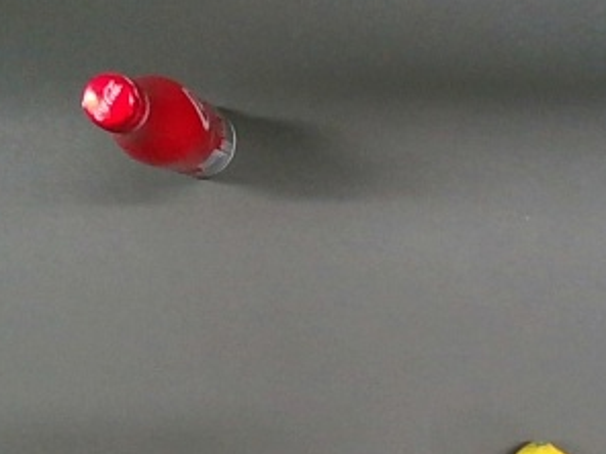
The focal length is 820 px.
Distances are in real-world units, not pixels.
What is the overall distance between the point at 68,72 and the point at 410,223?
0.900ft

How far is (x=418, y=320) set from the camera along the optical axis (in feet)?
1.972

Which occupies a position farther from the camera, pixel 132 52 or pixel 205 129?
pixel 132 52

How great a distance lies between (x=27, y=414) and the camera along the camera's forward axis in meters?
0.627

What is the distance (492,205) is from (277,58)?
0.191 m

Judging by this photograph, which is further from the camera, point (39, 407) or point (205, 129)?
point (39, 407)

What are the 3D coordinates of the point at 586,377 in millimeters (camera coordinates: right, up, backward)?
(213, -113, -591)

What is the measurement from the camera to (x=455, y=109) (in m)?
0.597

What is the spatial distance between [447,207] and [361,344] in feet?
0.396

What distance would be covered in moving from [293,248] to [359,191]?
0.064m

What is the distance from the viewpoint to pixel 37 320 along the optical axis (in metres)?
0.624

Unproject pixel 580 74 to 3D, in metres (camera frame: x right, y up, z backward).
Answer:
(0.202, 0.111, -0.589)

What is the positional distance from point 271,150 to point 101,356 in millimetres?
202

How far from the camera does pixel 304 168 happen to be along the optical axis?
0.606 m

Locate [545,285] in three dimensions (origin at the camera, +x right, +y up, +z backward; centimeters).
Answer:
(18.0, -4.3, -59.2)

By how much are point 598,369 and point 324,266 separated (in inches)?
8.66

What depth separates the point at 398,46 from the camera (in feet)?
1.968

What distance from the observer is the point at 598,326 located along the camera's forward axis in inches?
23.22

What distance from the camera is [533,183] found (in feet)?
1.945

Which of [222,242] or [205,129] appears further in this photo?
[222,242]

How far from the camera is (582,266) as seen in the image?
0.590 metres
